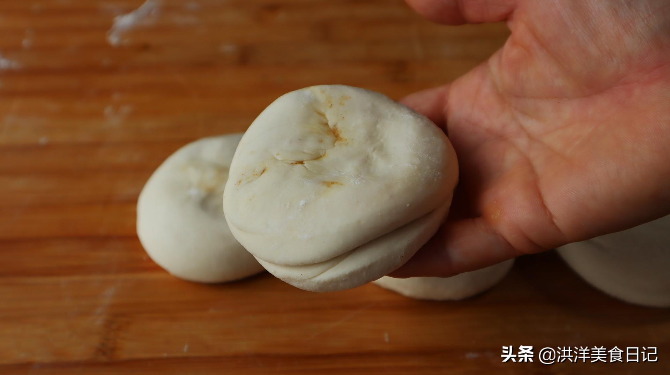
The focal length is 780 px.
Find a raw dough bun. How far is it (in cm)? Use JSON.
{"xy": [337, 185], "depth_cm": 26.2}
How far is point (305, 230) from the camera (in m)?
0.26
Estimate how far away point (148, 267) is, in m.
0.35
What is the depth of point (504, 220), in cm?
27.8
